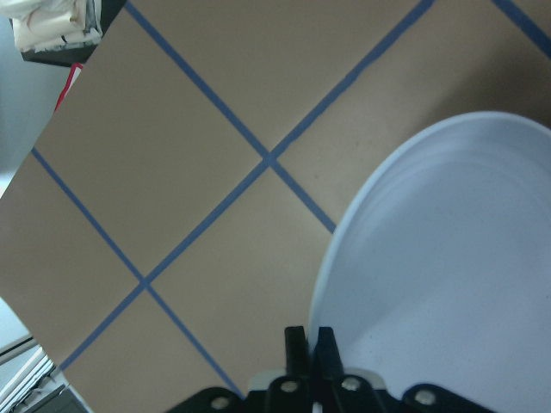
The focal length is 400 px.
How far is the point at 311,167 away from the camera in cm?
38.4

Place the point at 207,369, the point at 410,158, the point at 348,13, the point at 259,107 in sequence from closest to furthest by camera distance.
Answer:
the point at 410,158 → the point at 348,13 → the point at 259,107 → the point at 207,369

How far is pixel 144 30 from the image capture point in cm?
42.0

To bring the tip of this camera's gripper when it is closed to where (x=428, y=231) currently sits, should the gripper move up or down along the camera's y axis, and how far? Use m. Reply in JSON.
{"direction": "up", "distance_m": 0.045}

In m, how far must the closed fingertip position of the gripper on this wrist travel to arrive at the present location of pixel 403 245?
0.085

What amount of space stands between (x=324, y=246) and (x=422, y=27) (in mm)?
211

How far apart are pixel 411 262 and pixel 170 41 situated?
0.338 metres

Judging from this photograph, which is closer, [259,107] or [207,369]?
[259,107]

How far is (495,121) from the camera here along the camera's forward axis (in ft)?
0.651

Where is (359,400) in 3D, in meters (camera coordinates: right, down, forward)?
(0.022, 0.051, 0.106)

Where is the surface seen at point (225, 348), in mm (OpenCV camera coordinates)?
(-58, 159, 450)

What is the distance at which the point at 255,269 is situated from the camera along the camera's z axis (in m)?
0.421

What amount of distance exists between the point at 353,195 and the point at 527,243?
0.563ft

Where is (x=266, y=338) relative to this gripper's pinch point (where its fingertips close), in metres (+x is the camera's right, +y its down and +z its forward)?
(-0.025, 0.083, 0.270)

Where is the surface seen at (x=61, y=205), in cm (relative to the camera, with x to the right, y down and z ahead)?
(-26.9, -0.4, 49.7)

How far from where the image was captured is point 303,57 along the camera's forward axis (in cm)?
37.1

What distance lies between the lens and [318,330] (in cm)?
15.2

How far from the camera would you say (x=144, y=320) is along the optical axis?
0.480 m

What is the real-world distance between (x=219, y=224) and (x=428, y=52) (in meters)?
0.257

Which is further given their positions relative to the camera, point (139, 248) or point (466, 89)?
point (139, 248)

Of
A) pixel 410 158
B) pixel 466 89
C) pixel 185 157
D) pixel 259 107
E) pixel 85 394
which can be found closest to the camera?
pixel 410 158

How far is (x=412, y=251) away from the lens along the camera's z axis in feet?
0.700

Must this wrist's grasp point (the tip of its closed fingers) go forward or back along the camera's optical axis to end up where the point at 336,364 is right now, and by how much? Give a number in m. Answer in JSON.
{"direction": "back", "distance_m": 0.033}

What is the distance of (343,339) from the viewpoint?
7.85 inches

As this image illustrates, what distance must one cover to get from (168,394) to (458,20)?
1.644 ft

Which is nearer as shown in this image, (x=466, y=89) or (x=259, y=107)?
(x=466, y=89)

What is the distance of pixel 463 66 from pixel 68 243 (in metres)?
0.479
